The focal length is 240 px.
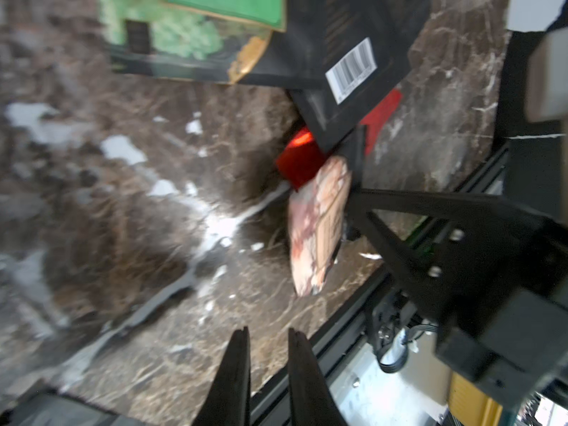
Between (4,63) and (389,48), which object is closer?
(4,63)

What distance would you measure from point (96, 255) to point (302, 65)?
11.5 centimetres

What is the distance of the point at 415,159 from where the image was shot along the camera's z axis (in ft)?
0.745

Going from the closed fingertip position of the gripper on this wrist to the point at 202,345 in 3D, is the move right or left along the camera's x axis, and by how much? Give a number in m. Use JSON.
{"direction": "left", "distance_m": 0.040}

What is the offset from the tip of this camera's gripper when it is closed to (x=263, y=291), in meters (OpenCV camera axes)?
(-0.009, -0.004, 0.049)

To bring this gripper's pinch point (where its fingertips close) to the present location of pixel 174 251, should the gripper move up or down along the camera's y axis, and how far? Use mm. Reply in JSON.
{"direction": "up", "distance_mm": 32}

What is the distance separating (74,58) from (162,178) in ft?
0.142

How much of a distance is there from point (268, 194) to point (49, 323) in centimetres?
10.0

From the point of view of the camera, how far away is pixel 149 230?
9.7 centimetres

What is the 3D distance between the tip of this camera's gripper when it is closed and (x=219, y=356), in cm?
5.8

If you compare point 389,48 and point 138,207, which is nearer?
point 138,207

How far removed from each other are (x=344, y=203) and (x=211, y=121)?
82mm

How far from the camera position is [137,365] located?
0.350 ft

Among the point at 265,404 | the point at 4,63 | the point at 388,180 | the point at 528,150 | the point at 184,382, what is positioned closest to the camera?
the point at 4,63

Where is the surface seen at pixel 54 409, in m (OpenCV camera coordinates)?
(-0.088, 0.071, 0.090)

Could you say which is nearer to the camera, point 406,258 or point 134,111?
point 134,111

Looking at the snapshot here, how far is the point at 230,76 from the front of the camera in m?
0.098

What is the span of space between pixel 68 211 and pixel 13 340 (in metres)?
0.045

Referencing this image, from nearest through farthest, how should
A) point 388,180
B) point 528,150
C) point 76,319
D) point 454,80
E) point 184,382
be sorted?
point 76,319 < point 184,382 < point 388,180 < point 454,80 < point 528,150

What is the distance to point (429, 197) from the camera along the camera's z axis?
0.365 feet

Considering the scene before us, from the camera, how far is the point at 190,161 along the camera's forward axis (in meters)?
0.101

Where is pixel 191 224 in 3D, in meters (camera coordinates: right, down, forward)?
(-0.042, 0.005, 0.107)

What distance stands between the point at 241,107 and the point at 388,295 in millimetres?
203

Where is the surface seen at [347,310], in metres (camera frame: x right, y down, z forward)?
(0.054, 0.079, 0.211)

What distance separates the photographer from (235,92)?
0.348 feet

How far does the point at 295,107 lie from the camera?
0.129 meters

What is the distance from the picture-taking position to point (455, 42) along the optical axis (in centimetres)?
22.6
